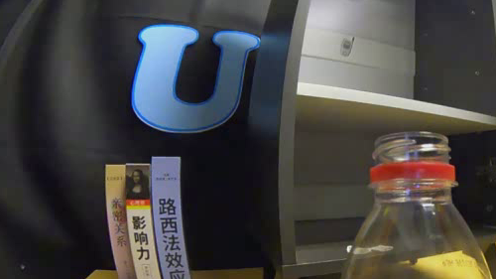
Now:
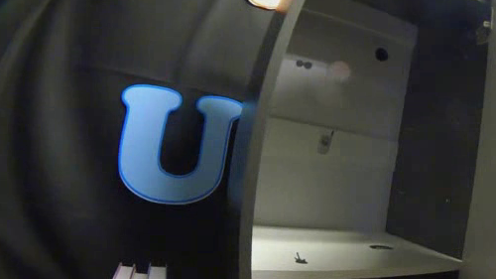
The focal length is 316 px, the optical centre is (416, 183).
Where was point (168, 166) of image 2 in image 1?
[183, 95]
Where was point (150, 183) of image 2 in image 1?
[164, 113]
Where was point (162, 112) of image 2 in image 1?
[178, 46]
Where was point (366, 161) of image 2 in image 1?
[388, 67]
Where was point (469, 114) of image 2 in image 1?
[482, 4]
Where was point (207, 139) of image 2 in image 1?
[224, 68]
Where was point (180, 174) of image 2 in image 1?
[196, 102]
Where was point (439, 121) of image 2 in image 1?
[454, 20]
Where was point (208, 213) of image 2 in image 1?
[227, 139]
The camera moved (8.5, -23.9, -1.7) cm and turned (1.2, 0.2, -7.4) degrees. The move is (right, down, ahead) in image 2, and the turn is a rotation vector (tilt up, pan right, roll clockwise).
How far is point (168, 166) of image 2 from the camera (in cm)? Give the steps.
Match in image 1: (183, 95)
Lens distortion: too large to triangulate
Depth ≈ 57.5 cm
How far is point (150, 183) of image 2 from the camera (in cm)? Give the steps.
Match in image 1: (164, 113)
Lens distortion: too large to triangulate
Depth ≈ 54.5 cm
